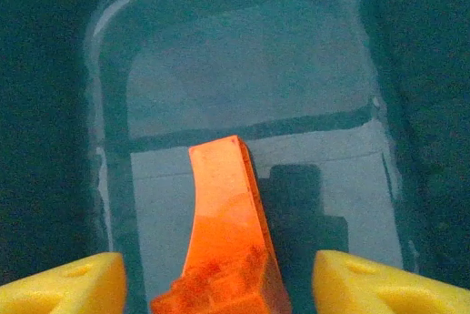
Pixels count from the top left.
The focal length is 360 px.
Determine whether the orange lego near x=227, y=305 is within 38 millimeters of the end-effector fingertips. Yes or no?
Yes
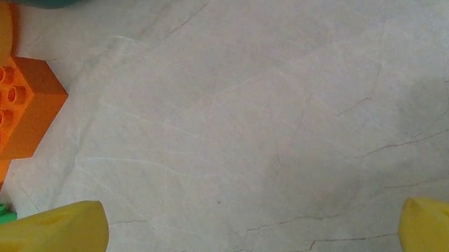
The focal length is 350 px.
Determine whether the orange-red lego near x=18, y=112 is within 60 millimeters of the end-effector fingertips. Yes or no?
No
